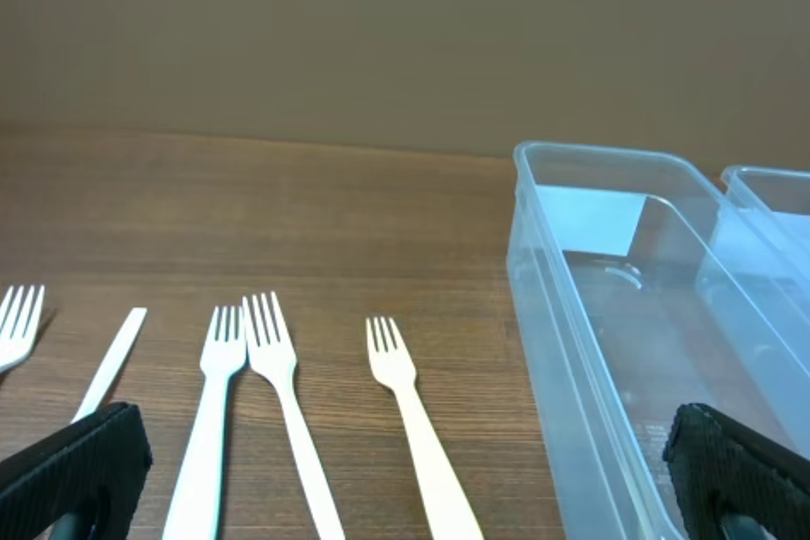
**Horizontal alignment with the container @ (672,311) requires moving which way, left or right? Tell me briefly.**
Right!

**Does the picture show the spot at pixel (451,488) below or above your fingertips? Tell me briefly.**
In the picture, the spot at pixel (451,488) is below the fingertips.

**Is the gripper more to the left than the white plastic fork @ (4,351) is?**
No.

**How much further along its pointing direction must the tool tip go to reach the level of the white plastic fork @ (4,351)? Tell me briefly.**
About 0.189 m, forward only.

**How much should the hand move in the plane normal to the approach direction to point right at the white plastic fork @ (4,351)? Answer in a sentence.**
It's 0.240 m to the left and 0.132 m down.

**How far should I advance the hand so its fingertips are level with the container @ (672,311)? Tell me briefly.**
The container @ (672,311): 0.274 m.

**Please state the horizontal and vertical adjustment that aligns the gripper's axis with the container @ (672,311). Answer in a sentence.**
In the gripper's frame, pointing the fingers straight at the container @ (672,311) calls for a shift of 0.194 m to the right and 0.161 m down.

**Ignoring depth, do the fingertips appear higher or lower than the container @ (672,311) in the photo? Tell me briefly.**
The fingertips are lower in the photo.

